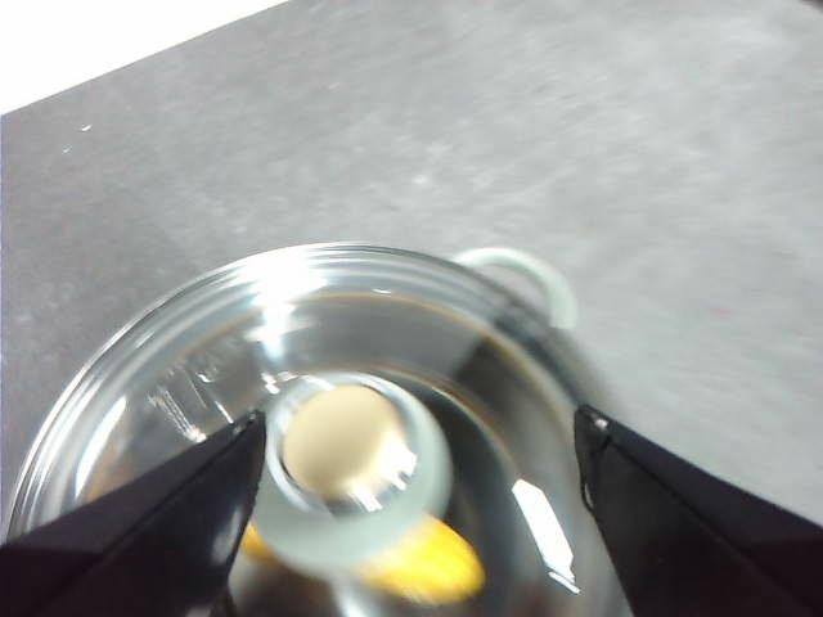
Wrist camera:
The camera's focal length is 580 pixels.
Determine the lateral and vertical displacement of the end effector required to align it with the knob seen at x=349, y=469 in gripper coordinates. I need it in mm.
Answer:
Left: 23 mm, down: 42 mm
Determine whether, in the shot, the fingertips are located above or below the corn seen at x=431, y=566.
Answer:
Above
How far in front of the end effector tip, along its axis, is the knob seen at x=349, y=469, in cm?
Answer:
4.2 cm
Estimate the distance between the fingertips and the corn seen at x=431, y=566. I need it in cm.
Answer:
17.0 cm
